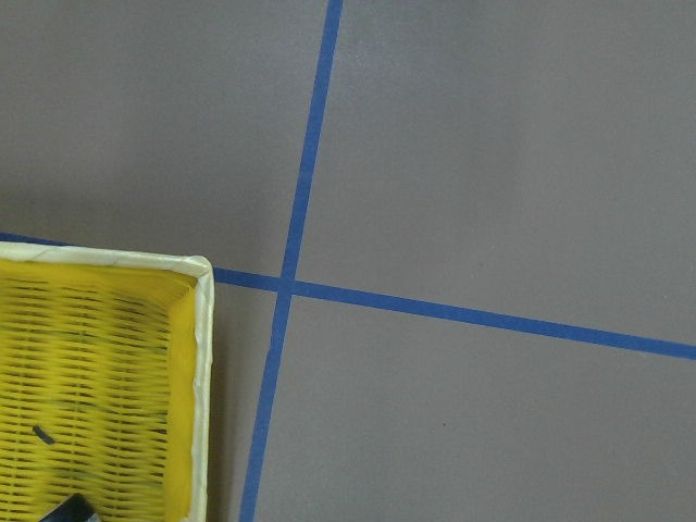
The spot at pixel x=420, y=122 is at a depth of 35.4 cm.
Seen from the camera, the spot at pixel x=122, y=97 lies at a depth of 34.5 cm.
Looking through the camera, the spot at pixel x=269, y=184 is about 34.9 cm away.
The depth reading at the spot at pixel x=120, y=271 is 27.2 cm.
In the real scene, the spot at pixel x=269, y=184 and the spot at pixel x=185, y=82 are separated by 9.1 cm, point to point.
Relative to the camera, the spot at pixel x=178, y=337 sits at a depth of 30.2 cm.
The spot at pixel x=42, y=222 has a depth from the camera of 34.0 cm.
